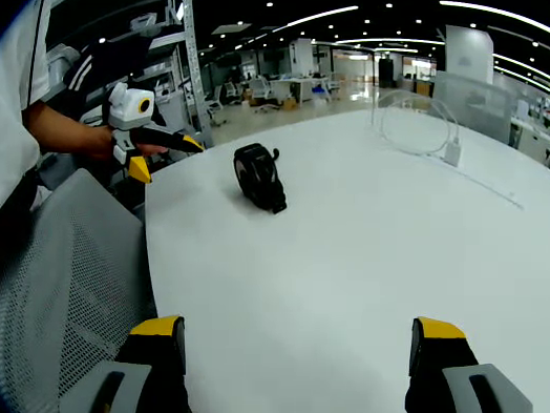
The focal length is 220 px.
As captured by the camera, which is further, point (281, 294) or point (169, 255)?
point (169, 255)

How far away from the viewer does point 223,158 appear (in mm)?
541

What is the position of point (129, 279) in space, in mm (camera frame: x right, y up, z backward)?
(-202, -96, -246)

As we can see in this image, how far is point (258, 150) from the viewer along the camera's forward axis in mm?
318

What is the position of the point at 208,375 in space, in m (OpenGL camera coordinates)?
(-0.062, -0.143, -0.144)

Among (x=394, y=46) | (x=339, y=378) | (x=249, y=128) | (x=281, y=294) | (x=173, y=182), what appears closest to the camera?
(x=339, y=378)

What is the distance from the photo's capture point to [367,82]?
14.943ft

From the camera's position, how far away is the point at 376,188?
0.336 metres

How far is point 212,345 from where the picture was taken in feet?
0.555

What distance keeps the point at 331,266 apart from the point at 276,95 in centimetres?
466.0

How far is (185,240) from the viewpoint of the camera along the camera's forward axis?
0.301 metres

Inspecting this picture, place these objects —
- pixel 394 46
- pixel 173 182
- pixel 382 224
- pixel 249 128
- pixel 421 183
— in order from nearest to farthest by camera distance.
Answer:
pixel 382 224, pixel 421 183, pixel 173 182, pixel 249 128, pixel 394 46

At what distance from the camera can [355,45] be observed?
443.2 cm

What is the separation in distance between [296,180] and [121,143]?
308 mm

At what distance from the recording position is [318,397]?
120mm

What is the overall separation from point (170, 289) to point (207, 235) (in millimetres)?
96

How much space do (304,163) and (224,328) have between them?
0.347m

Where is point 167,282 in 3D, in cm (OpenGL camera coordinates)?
(-13.4, -9.1, -23.9)

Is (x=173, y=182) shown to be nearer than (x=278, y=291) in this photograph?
No

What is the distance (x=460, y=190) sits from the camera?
298 millimetres

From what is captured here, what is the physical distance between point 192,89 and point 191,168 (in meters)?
0.635

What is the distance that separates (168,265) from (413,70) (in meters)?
6.367

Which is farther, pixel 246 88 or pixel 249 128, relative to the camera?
pixel 246 88
